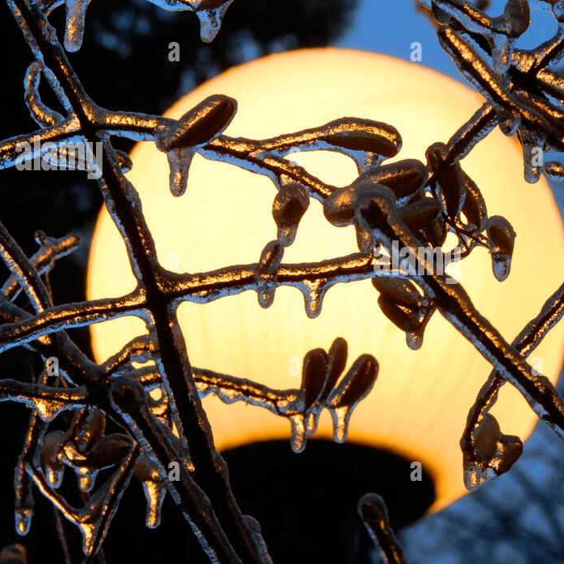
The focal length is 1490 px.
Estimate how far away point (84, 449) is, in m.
0.359
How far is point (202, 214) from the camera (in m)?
0.430
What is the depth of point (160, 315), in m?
0.310
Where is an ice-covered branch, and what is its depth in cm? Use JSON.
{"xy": [536, 390], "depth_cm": 29.4}
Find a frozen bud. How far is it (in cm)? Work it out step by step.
Location: (363, 136)
Edges: (321, 131), (402, 143)
Apparent span = sqrt((402 - 321)^2 + (143 - 131)^2) = 82 px
True span: about 1.7 cm
Distance = focal length * true span / apparent span = 1490 * 1.7 / 82 = 30.9 cm
